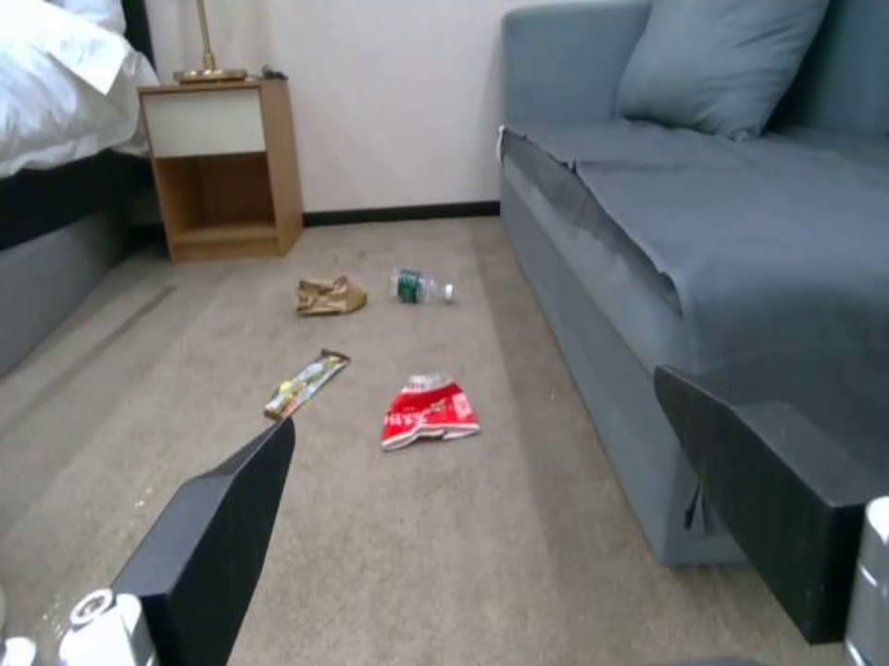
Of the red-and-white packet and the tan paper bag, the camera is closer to the red-and-white packet.
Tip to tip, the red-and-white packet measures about 14.8 cm.
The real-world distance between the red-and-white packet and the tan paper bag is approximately 50.0 cm.
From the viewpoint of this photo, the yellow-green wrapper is 90.0 cm away.
